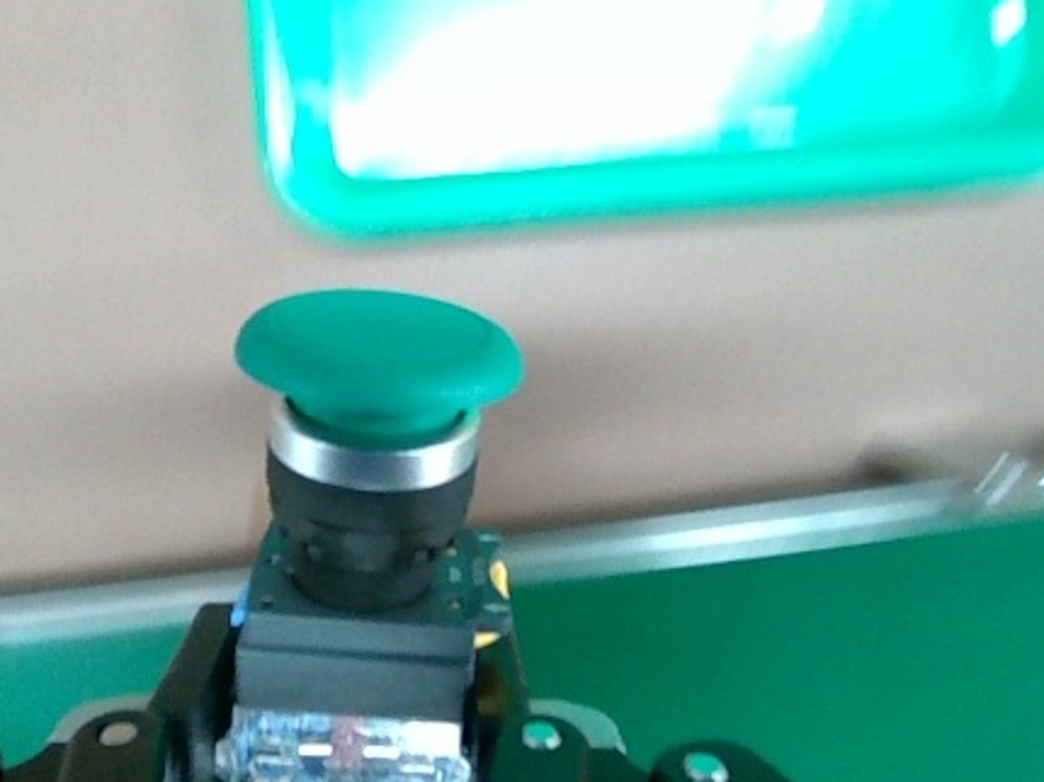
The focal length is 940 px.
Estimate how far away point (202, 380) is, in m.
0.320
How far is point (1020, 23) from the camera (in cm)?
28.3
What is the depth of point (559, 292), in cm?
30.6
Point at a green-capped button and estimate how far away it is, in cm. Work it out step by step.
Pixel: (384, 367)
Endpoints: (244, 367), (520, 367)
Apparent size = 520 − 244 = 276 px
Real size ≈ 3.9 cm
Depth = focal length × real size / apparent size = 940 × 3.9 / 276 = 13.3 cm
